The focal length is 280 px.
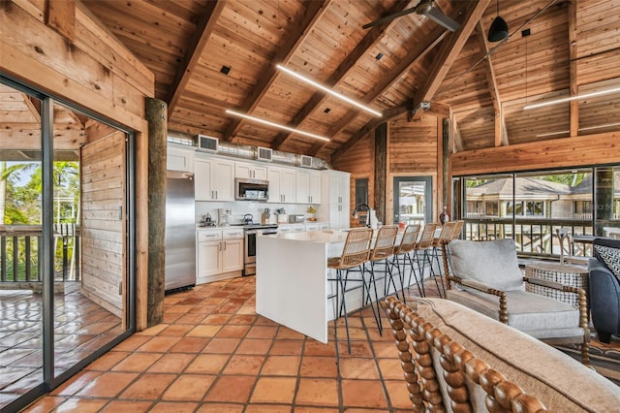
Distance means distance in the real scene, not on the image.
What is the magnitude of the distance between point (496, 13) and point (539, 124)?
347 centimetres

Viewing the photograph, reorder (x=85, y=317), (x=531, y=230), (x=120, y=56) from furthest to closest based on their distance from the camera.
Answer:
(x=531, y=230) → (x=85, y=317) → (x=120, y=56)

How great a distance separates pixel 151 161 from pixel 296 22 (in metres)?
3.22

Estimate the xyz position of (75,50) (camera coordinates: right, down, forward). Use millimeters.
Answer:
(-1781, -1179, 2098)

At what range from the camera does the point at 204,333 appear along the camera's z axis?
285cm

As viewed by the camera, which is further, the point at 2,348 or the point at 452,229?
the point at 452,229

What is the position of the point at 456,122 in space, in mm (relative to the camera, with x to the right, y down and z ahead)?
(4307, -2459, 8117)

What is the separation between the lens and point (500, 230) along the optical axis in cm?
697

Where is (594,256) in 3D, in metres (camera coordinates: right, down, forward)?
(3.01, 0.53, 2.93)

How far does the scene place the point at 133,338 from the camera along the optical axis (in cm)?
274

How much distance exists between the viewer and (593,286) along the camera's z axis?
8.51 ft

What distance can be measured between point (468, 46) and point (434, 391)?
286 inches

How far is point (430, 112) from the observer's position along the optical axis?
7156mm

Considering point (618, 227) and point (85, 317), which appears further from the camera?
point (618, 227)

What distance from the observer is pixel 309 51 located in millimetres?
5000

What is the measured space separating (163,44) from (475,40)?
6023 millimetres

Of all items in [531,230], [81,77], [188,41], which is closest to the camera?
[81,77]

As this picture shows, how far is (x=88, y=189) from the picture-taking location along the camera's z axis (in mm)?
3549

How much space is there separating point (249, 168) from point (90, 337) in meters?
3.92

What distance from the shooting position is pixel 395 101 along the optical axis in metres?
7.19

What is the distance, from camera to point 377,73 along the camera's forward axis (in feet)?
19.9

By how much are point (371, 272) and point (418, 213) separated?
467 cm

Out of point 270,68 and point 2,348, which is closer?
point 2,348
